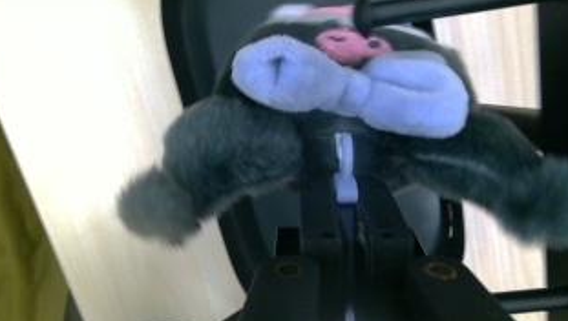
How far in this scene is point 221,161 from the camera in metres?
0.093

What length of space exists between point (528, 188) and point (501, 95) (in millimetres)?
203

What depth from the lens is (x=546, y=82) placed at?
87mm

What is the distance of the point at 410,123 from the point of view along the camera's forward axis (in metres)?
0.082

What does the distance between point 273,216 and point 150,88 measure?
4.80 inches

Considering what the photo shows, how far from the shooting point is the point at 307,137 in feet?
0.333

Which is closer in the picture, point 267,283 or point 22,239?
point 267,283

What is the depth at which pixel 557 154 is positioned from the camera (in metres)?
0.073

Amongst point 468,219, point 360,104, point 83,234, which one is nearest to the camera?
point 360,104

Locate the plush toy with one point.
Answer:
(347, 117)

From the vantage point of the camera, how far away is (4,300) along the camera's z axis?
370mm

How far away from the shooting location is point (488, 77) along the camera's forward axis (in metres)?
0.251

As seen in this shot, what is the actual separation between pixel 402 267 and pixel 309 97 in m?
0.039

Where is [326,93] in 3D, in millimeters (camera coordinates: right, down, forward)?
(9, -14, 83)

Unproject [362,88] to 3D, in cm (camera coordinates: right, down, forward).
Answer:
(1.6, -1.5, 8.2)

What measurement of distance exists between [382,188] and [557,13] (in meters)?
0.052

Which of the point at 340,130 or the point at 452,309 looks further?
the point at 340,130

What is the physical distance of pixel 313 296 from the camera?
6.2 cm
